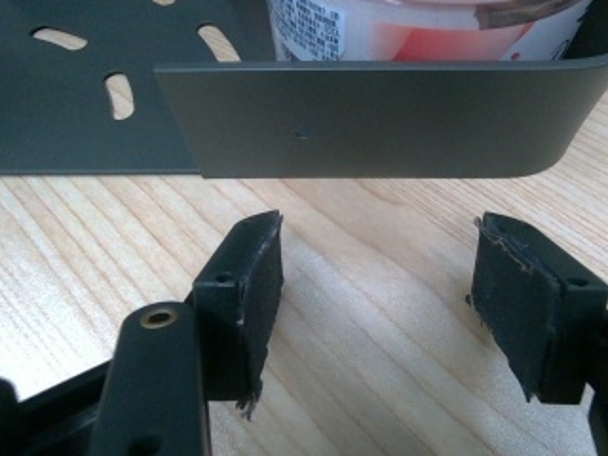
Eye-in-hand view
Let me check the distance from point (341, 232) to the bench near (392, 379). Approximately 42 millimeters.
Which is the more faraway one, point (160, 162) or the bench near (392, 379)? point (160, 162)
What's the depth of point (550, 29) in this frame? Depth: 88 millimeters.
